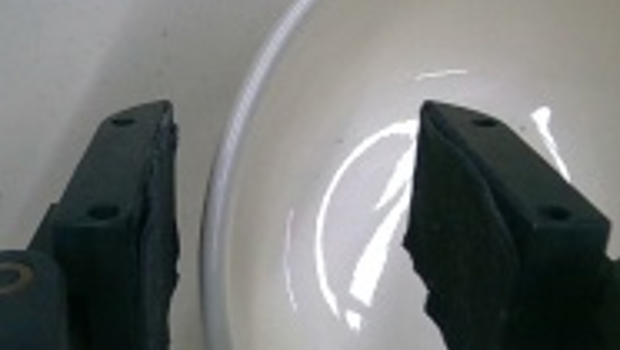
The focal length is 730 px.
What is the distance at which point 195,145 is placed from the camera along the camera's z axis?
159mm

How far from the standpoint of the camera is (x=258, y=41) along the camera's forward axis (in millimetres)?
164

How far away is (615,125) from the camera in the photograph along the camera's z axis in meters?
0.15

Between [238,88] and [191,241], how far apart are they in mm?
36

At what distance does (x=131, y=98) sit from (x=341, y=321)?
66 mm

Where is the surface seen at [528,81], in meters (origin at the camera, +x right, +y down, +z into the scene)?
(0.045, -0.019, 0.156)

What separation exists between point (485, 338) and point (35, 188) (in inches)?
4.02

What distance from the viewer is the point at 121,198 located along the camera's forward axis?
8.2 cm

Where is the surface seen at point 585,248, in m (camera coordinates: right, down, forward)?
(0.029, 0.008, 0.079)

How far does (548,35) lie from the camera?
0.466 ft

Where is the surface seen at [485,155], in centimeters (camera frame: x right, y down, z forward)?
(2.1, -0.2, 9.2)

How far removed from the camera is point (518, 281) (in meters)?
0.08

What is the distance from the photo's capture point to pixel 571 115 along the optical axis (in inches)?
6.27

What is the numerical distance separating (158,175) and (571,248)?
53 mm

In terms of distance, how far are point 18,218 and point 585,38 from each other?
4.65 inches

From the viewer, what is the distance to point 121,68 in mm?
155

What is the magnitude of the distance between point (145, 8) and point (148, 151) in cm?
7.2

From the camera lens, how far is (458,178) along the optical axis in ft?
0.31
